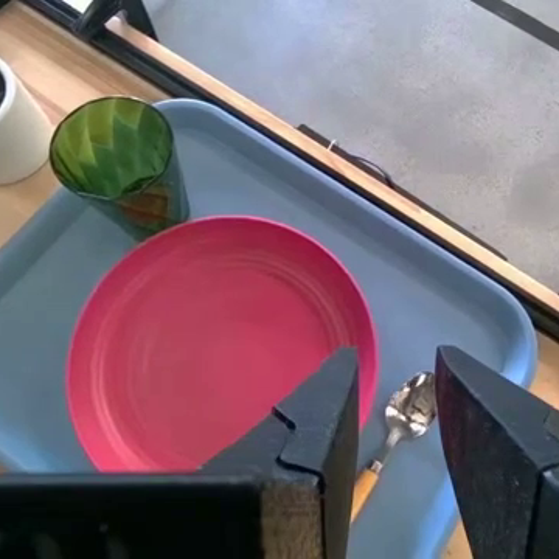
### To move the spoon at column 412, row 410 to the centre of the picture, should it be slid left or right?
A. right
B. left
B

### Which edge of the spoon at column 412, row 410, left or right as the camera sees it, should a person grab to hold it at the end farthest from the gripper?
A. left
B. right
B

